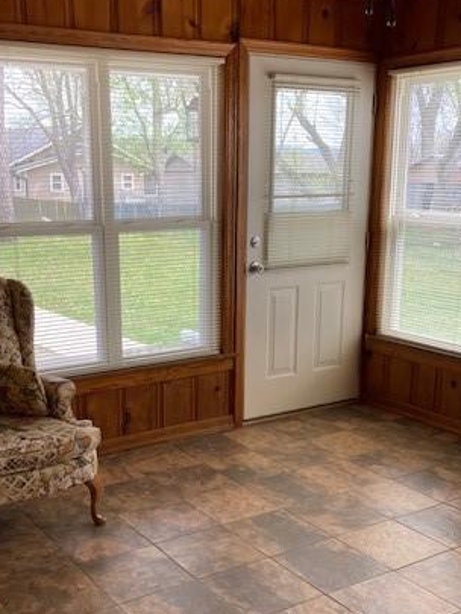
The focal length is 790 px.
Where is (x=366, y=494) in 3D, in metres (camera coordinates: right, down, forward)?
(0.64, 0.89, 3.69)

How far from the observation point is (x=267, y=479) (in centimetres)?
385

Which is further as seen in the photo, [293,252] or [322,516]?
[293,252]

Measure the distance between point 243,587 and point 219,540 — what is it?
39 cm

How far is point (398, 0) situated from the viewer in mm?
4758

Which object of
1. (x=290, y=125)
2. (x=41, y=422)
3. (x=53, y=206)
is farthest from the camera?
(x=290, y=125)

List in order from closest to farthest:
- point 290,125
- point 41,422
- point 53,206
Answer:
1. point 41,422
2. point 53,206
3. point 290,125

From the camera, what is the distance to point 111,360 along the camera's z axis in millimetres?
4148

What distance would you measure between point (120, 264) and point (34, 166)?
2.17 ft

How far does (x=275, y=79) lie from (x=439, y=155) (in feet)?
3.33

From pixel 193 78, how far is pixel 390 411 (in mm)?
2328

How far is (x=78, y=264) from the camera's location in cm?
398

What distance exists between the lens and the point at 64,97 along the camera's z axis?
3817mm

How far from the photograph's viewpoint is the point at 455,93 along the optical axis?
4.47m

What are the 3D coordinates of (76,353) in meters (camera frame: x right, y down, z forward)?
(-0.79, 0.24, 4.03)

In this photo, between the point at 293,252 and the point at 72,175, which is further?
the point at 293,252

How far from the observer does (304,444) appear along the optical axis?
14.3ft

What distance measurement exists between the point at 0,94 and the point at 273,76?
153 cm

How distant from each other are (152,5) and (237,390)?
2090mm

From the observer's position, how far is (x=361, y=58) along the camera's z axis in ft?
15.7

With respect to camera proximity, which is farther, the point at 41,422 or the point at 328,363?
the point at 328,363

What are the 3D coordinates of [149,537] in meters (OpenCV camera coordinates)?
(-0.34, 0.95, 3.20)

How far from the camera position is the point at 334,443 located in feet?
14.4
